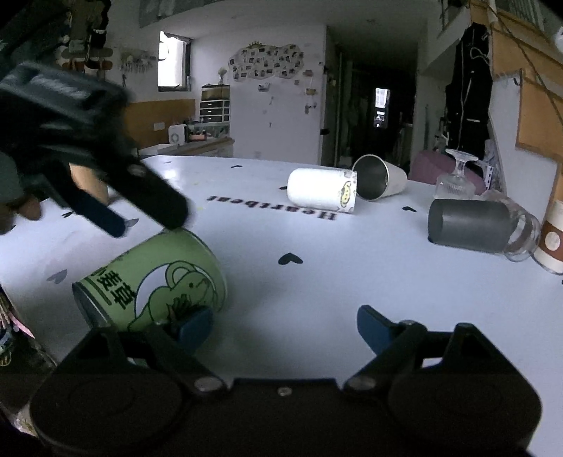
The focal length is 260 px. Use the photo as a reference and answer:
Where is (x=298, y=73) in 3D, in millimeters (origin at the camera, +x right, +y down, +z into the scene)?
(105, -1826, 2381)

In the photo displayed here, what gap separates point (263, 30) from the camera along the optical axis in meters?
2.217

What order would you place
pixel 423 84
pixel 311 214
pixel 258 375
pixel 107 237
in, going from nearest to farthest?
pixel 258 375 < pixel 107 237 < pixel 311 214 < pixel 423 84

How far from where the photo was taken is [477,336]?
0.067 m

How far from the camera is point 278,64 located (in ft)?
7.815

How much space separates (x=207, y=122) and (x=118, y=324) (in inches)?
123.10

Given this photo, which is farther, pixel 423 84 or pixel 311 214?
pixel 423 84

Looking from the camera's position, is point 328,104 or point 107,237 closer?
point 107,237

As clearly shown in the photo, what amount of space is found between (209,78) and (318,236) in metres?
3.246

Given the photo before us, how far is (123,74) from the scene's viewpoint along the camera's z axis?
1.703 m

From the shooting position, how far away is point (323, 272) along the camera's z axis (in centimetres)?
24.7

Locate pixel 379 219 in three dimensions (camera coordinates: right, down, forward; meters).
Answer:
(0.135, -0.036, 0.369)

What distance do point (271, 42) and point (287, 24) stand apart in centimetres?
29.5

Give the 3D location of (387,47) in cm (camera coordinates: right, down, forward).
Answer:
(124.5, -246.1, 242.6)

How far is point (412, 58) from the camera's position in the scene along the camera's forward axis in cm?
256.3

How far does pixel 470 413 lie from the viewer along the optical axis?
3.6 centimetres

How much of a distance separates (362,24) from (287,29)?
2.704 ft

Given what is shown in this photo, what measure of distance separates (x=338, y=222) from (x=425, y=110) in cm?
251.1

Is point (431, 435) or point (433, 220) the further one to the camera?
point (433, 220)

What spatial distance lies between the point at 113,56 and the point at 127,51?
0.622ft

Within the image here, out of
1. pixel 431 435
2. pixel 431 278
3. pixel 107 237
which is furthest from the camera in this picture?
pixel 107 237

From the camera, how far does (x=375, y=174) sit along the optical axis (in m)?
0.414

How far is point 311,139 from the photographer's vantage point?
2688 millimetres
